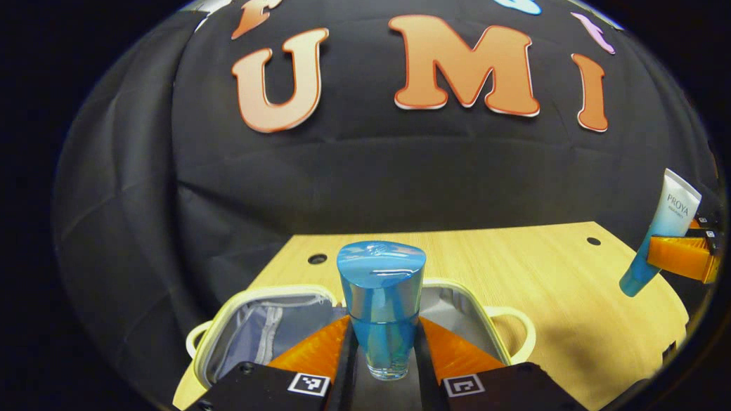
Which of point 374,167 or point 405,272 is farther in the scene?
point 374,167

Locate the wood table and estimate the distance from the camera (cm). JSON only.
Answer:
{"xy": [542, 279], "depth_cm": 35.1}

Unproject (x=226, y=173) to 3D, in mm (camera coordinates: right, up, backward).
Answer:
(-436, 118, -595)

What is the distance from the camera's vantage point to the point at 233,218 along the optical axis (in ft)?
2.203

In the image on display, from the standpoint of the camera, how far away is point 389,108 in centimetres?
47.1

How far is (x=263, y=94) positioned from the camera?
470mm

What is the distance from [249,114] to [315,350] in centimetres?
62.0

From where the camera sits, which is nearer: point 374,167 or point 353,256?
point 353,256

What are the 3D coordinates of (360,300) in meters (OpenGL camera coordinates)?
(-0.003, -0.048, -0.092)

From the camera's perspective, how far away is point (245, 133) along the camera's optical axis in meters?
0.531

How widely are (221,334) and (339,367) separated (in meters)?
0.336

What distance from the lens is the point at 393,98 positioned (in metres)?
0.457

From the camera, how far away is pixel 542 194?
50.7 cm

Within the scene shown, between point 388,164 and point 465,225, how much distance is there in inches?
11.95

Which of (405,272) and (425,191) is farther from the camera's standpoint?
(425,191)

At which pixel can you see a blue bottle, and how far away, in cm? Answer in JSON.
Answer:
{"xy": [382, 301], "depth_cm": 8.9}

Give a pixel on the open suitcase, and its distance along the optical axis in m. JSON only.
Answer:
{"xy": [268, 329], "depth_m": 0.300}

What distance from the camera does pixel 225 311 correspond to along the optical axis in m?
0.295

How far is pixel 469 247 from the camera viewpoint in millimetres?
537

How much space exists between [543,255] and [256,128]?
33.69 inches
